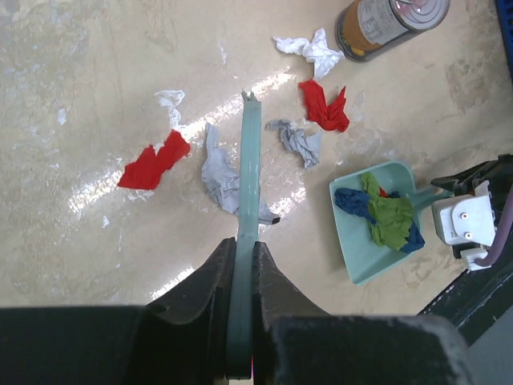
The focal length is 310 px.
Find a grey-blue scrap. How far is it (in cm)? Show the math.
Location: (298, 142)
Opposite edges: (280, 119), (318, 154)
Span in pixels = √((318 − 280)² + (154 − 119)²) = 52 px
Real span ≈ 6.5 cm
Distance = focal length × real span ÷ span in pixels = 310 × 6.5 ÷ 52 = 38.8 cm
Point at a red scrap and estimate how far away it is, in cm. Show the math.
Location: (154, 164)
Opposite edges: (129, 188), (181, 135)
Span in pixels = √((181 − 129)² + (188 − 135)²) = 74 px
Real span ≈ 8.3 cm
Distance = focal length × real span ÷ span in pixels = 310 × 8.3 ÷ 74 = 34.8 cm
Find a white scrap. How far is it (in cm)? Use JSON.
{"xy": [309, 48], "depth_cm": 37.0}
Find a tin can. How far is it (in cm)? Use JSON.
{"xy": [390, 24], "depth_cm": 32.0}
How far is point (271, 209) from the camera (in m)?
0.40
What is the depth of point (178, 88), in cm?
35.4
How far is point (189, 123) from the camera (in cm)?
36.1
